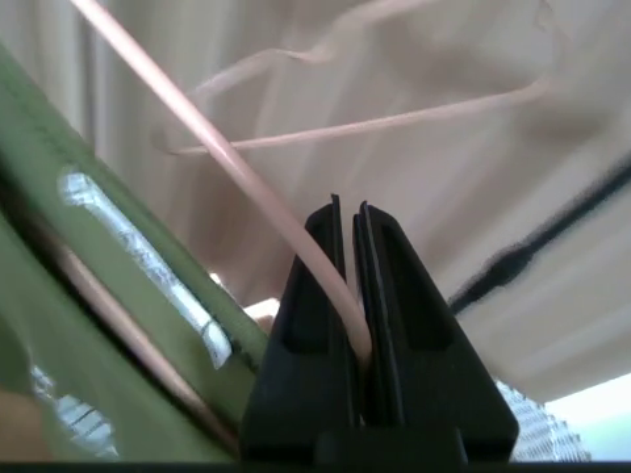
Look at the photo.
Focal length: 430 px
Guess how far the spot at x=412, y=38 is from the lens.
About 0.558 m.
Guess how far the spot at x=621, y=83 is from the lens.
About 0.579 m.
Guess how far the spot at x=517, y=54 is from the lens.
About 0.558 m.
Guess how far the spot at x=505, y=65 is from the lens.
About 0.571 m.
Guess how far the spot at x=431, y=122 is from the lens.
About 0.661 m.
Guess how far the spot at x=518, y=179 is from the lens.
About 0.733 m.
Find the distance between the spot at x=331, y=88 and the camera.
Maybe 0.641 m.
So how far is the spot at x=621, y=83 from the spot at x=431, y=122?
Close to 0.256 m.
